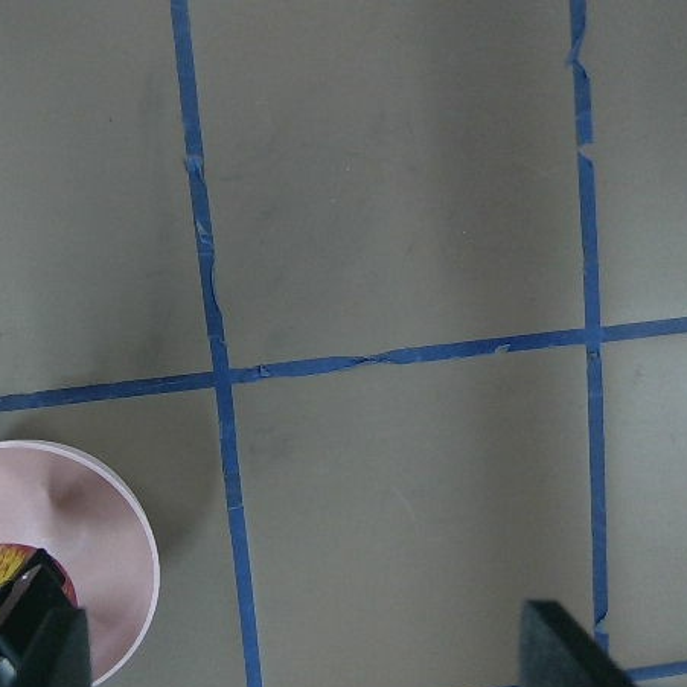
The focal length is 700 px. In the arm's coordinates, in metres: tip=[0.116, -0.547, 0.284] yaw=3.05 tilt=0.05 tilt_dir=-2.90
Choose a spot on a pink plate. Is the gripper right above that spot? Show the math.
Pink plate: pixel (49, 495)
Where the gripper would land: (248, 424)
Gap right in the picture ≈ -0.124 m
Gap up in the picture ≈ -0.042 m
Picture right, in the arm's axes = (cos(yaw), sin(yaw)) = (cos(3.05), sin(3.05)) = (-0.996, 0.091)
Picture up, in the arm's axes = (-sin(yaw), cos(yaw)) = (-0.091, -0.996)
Move = gap right * picture right + gap up * picture up = -0.124 * (-0.996, 0.091) + (-0.042) * (-0.091, -0.996) = (0.127, 0.031) m
Goal = tip + move = (0.116, -0.547) + (0.127, 0.031) = (0.243, -0.516) m
Distance to move = sqrt(0.127^2 + 0.031^2) = 0.131 m
Lined up (within 0.02 m)? 0.131 >= 0.02, so no
